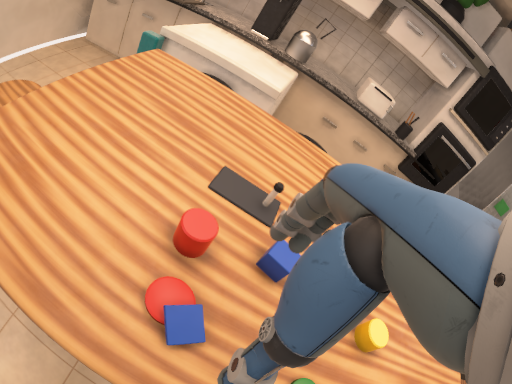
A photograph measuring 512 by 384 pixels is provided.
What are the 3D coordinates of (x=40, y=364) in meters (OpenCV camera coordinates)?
(-0.983, 0.787, 0.691)

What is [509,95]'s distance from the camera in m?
1.395

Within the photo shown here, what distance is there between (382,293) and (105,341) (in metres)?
0.384

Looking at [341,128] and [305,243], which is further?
[341,128]

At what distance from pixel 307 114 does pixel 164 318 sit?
2.257 meters

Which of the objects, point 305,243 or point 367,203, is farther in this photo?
point 305,243

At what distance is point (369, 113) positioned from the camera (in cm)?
204.3

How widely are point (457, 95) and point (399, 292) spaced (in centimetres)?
253.0

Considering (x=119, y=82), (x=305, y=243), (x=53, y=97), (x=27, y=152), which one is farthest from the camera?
(x=119, y=82)

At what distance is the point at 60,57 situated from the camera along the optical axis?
2018 mm

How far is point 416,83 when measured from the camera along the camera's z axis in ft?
7.577

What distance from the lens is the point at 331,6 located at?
2150 millimetres

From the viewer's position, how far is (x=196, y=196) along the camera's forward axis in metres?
0.564

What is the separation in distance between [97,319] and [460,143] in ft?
8.987

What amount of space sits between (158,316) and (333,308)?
340mm

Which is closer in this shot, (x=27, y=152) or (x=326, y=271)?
(x=326, y=271)

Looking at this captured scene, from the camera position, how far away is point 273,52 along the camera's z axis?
6.502 feet

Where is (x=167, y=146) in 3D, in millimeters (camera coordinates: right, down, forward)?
(-223, -115, 618)

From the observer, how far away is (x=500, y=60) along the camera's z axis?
51.98 inches

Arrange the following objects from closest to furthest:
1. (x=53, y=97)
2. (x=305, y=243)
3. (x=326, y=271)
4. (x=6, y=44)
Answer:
(x=326, y=271)
(x=305, y=243)
(x=53, y=97)
(x=6, y=44)

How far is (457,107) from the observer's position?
1705 millimetres

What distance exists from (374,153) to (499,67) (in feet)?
5.125

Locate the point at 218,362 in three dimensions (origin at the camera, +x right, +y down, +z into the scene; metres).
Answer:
(-0.062, 0.280, 0.357)
